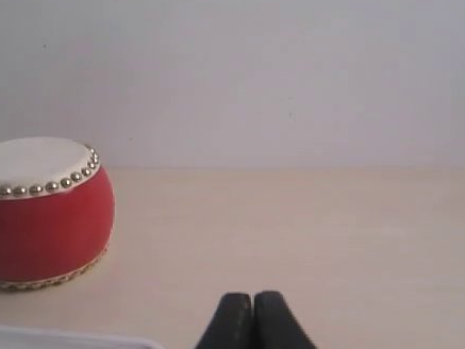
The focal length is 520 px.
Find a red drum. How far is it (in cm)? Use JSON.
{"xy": [31, 214], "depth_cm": 42.0}
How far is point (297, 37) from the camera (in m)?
0.636
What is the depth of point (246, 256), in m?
0.511
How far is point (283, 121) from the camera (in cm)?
68.6
